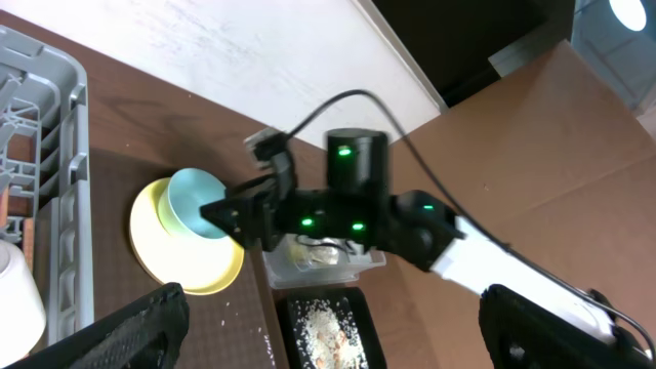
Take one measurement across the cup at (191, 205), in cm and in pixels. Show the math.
True span ≈ 10.9 cm
Opposite edges: (190, 168), (192, 239)
Span in pixels = √((192 − 190)² + (239 − 168)²) = 71 px
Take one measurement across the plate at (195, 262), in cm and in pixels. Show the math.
True span ≈ 17.4 cm
Opposite edges: (134, 203), (224, 288)
Span in pixels = √((224 − 134)² + (288 − 203)²) = 124 px
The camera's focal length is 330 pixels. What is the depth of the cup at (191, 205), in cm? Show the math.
Depth = focal length × true span ÷ span in pixels = 330 × 10.9 ÷ 71 = 50.7 cm
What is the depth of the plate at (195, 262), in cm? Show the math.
Depth = focal length × true span ÷ span in pixels = 330 × 17.4 ÷ 124 = 46.3 cm
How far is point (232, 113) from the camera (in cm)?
76.2
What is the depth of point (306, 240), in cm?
70.3
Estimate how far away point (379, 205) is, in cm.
34.2
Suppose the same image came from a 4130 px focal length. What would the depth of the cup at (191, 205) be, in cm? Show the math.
Depth = focal length × true span ÷ span in pixels = 4130 × 10.9 ÷ 71 = 634.0 cm
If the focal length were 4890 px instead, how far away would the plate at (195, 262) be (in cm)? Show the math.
Depth = focal length × true span ÷ span in pixels = 4890 × 17.4 ÷ 124 = 686.2 cm
